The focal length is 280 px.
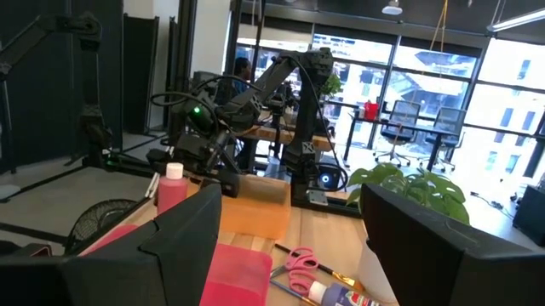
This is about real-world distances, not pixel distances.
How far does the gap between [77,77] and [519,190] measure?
17.714 ft

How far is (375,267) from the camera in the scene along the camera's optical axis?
0.46m

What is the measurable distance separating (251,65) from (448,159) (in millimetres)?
3426

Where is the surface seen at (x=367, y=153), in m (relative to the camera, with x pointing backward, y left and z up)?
(-4.543, -1.579, -0.037)

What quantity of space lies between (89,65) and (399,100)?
14.827 feet

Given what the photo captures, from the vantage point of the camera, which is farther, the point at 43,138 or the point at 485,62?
the point at 485,62

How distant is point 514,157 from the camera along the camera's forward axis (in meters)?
4.07

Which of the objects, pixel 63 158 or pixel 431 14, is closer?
pixel 63 158

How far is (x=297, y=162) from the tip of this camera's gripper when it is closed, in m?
0.62

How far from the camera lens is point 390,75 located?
439.3 cm

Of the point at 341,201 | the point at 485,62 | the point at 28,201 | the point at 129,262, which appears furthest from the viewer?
the point at 485,62

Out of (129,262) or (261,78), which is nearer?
(129,262)

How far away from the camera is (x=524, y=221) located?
110.82 inches

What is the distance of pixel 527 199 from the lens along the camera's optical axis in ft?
9.30

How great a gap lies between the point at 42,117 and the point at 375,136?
14.144ft

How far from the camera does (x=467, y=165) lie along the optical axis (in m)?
4.32

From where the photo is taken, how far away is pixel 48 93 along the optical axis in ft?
8.38

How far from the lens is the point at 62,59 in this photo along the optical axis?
2.58m

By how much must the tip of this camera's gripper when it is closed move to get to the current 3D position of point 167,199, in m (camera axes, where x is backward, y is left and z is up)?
(-0.356, 0.184, -0.062)

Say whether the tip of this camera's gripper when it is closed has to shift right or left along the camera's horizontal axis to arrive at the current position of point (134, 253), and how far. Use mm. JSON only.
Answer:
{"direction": "left", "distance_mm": 39}

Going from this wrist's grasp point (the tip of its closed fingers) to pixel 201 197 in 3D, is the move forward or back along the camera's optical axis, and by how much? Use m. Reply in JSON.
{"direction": "back", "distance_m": 0.018}

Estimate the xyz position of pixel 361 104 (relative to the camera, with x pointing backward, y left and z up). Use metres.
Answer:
(-4.477, -1.460, 0.744)

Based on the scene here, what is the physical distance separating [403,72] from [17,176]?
4942 mm

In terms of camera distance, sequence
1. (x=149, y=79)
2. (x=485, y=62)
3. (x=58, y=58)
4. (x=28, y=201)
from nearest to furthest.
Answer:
(x=28, y=201) → (x=58, y=58) → (x=149, y=79) → (x=485, y=62)

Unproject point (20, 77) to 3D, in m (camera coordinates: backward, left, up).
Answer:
(-2.328, 2.110, 0.620)

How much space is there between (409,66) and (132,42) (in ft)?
13.21

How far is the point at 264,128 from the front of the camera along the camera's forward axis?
5.813 ft
